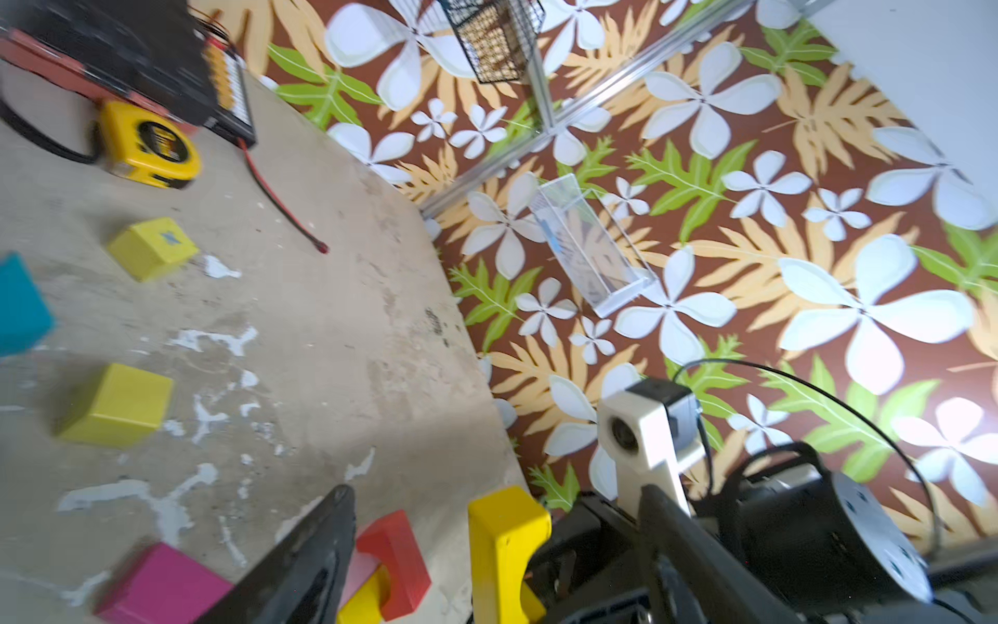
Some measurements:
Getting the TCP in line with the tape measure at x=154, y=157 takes 26 cm left and 6 cm up.
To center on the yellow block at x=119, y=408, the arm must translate left.
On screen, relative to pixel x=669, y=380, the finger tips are lower.
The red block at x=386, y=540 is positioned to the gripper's left.
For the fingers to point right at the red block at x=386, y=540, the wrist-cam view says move down.
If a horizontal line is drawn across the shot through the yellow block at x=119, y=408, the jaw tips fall below it.
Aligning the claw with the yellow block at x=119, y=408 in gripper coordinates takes 20 cm left and 4 cm down.
